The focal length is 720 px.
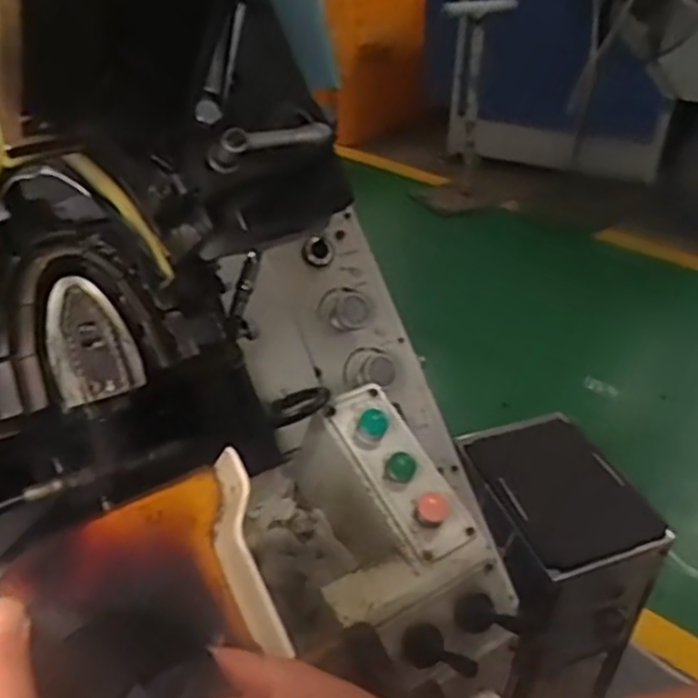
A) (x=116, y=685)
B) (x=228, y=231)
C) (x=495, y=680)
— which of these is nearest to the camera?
(x=116, y=685)

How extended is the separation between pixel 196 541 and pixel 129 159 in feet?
1.116

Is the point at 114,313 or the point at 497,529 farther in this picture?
the point at 497,529

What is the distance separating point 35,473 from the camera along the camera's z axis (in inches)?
33.25

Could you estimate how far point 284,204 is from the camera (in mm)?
564

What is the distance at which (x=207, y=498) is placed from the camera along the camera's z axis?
0.670 meters

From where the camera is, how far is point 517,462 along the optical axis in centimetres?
129.4

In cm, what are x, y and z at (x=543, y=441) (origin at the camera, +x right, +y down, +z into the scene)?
(36.0, 17.0, 133.6)

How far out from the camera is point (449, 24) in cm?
247.6

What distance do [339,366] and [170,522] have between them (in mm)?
481

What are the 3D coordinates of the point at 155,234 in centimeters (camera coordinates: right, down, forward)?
(-14.0, -8.3, 52.5)

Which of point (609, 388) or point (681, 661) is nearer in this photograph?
point (681, 661)

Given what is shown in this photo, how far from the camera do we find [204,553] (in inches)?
26.13

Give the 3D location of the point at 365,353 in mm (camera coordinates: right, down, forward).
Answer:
(26, 8, 1100)

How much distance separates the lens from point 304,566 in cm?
90.3

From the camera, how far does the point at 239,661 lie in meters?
0.370

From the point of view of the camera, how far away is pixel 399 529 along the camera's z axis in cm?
78.0

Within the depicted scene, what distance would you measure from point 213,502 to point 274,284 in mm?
415

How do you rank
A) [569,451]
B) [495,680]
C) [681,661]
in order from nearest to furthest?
[495,680], [569,451], [681,661]

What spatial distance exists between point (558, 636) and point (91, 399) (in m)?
1.054

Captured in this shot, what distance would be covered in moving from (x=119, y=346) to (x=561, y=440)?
0.983 meters

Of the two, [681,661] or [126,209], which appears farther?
[681,661]

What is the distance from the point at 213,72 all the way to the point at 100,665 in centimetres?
38.3
